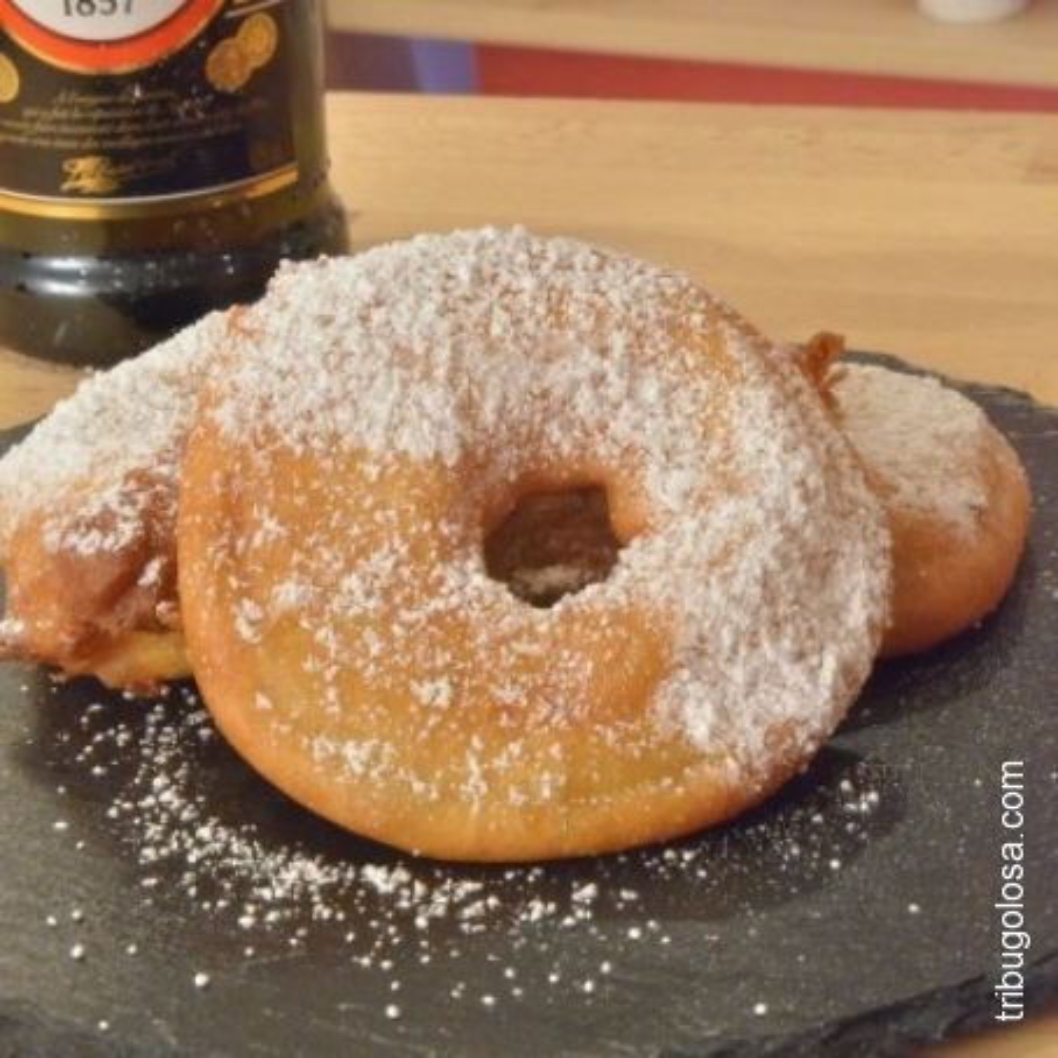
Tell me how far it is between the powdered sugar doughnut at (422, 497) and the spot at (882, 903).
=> 79 mm
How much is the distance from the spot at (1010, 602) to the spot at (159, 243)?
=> 189 mm
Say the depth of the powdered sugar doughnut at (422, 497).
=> 420 mm
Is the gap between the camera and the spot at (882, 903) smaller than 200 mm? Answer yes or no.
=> No
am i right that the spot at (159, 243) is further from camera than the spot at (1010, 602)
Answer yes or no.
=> Yes
